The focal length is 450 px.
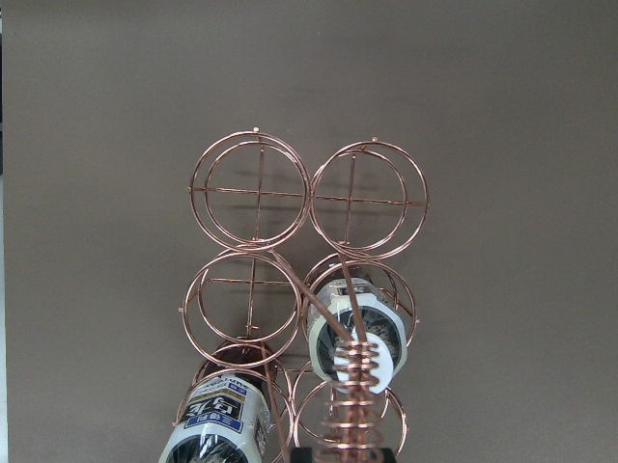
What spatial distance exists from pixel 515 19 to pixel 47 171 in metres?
0.481

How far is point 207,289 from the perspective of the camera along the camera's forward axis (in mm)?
452

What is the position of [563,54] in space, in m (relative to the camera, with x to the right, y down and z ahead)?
(0.250, -0.177, 0.440)

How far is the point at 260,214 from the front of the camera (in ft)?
1.466

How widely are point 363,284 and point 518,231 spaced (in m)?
0.204

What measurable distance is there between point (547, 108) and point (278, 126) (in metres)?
0.266

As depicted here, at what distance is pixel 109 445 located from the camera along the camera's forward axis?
461 mm

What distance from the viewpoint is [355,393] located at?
0.229 meters

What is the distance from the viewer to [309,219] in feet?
1.467

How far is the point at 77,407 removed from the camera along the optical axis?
1.502 feet

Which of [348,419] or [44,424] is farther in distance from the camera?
[44,424]

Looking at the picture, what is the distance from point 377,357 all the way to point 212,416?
121 mm

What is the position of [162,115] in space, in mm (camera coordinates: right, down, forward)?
(-143, -116, 439)

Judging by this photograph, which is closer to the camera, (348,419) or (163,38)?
(348,419)

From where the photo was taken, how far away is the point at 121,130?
1.440ft

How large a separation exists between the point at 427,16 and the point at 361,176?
16.6 cm

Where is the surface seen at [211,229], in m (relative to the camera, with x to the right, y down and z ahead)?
(-0.097, -0.005, 0.448)

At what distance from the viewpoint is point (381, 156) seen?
0.443 m

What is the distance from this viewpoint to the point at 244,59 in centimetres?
43.6

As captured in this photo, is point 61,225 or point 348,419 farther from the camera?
point 61,225

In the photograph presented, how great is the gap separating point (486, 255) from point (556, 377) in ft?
0.491
